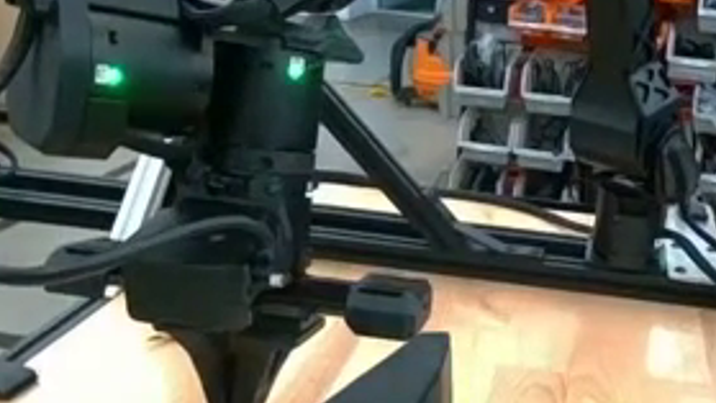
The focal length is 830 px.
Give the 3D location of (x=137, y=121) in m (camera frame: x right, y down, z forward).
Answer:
(-0.088, -0.032, 0.364)

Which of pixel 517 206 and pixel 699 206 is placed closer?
pixel 699 206

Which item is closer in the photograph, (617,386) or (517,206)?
(617,386)

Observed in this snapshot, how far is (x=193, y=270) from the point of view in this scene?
0.356 meters

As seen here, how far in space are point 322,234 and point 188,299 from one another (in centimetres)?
33.0

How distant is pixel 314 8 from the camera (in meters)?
0.387

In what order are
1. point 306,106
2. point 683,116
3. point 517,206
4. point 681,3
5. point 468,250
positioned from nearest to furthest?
point 306,106, point 683,116, point 468,250, point 517,206, point 681,3

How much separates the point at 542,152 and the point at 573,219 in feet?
4.855

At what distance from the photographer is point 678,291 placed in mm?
603

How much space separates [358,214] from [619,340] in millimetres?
256

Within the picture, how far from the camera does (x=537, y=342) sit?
0.550m

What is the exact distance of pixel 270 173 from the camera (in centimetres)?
38.5

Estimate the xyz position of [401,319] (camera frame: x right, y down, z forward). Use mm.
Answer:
(20, 53, 374)

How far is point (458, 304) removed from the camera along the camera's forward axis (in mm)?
605

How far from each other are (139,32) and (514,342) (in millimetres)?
317

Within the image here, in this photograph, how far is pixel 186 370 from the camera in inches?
20.66

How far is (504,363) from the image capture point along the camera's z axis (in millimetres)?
525

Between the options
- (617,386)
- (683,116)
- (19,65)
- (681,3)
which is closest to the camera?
(19,65)

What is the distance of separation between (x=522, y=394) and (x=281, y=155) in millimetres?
216

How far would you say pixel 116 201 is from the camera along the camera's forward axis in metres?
0.753

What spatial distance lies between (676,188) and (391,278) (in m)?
0.307

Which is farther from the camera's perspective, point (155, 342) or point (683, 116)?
point (683, 116)

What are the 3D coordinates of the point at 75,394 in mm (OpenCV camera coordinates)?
(-156, 109, 503)
